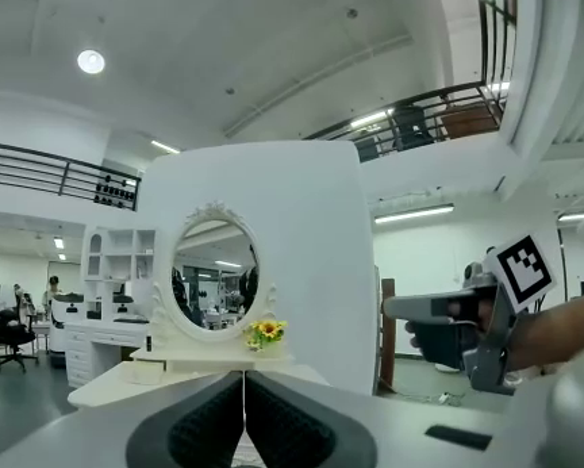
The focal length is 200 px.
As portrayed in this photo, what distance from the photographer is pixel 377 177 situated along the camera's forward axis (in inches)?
114.22

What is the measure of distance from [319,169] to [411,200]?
2.65 metres

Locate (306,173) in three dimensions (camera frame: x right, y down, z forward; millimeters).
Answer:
(99, -397, 1383)

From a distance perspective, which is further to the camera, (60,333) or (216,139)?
(216,139)

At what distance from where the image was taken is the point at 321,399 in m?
0.07

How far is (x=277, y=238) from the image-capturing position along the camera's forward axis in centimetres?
133.3

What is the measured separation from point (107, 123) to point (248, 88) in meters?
3.27

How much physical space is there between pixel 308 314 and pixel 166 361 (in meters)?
0.78

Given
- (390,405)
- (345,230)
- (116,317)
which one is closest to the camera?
(390,405)

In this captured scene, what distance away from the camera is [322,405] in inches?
2.50

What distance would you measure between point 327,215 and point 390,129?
255.3cm

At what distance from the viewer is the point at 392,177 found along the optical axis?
2819 millimetres

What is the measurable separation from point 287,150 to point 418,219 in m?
2.96

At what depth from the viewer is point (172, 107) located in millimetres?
4006

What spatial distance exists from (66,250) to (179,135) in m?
3.98

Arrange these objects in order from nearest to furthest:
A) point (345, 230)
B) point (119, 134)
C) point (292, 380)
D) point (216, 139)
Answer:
1. point (292, 380)
2. point (345, 230)
3. point (119, 134)
4. point (216, 139)

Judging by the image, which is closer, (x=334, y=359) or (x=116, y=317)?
(x=334, y=359)

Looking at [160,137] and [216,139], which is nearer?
[160,137]

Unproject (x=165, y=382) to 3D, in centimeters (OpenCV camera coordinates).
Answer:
(-48.3, 58.5, 57.0)

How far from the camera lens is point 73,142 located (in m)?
2.54

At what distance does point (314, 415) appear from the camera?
0.06 meters

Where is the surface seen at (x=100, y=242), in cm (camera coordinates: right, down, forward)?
(-228.3, 0.6, 181.4)

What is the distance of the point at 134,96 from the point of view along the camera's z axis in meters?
3.25
